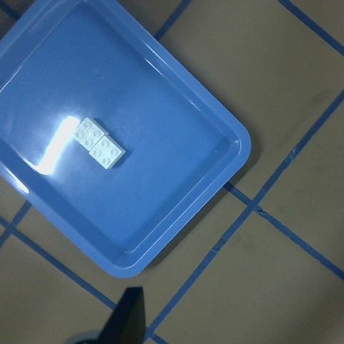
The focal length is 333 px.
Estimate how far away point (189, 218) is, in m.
0.439
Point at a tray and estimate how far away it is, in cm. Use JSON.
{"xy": [173, 87], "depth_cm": 45.2}
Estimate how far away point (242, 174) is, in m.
0.461
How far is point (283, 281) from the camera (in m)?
0.472
